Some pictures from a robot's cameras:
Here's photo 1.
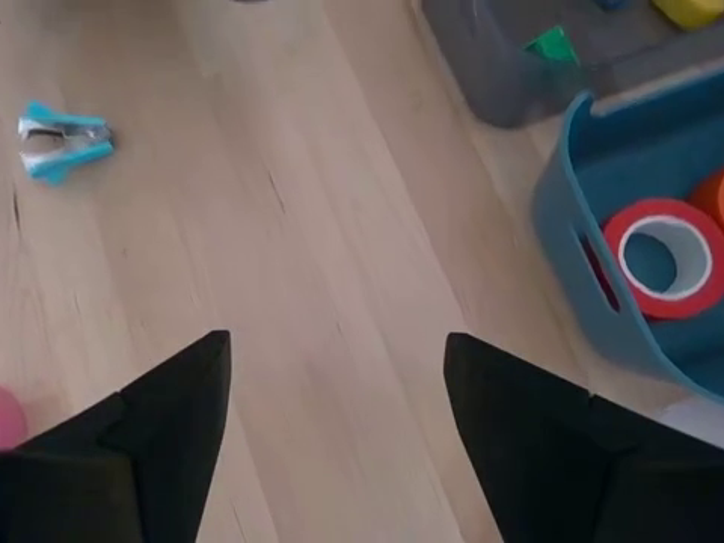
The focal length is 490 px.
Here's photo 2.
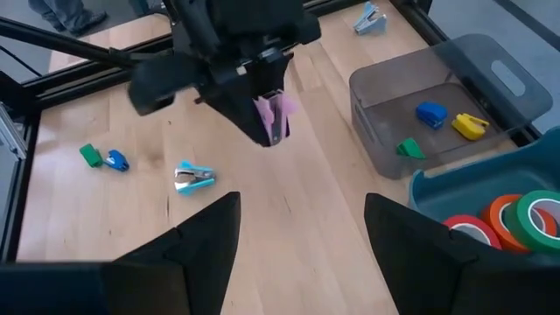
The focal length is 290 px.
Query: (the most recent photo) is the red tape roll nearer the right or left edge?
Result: right
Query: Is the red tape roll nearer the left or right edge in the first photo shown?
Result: right
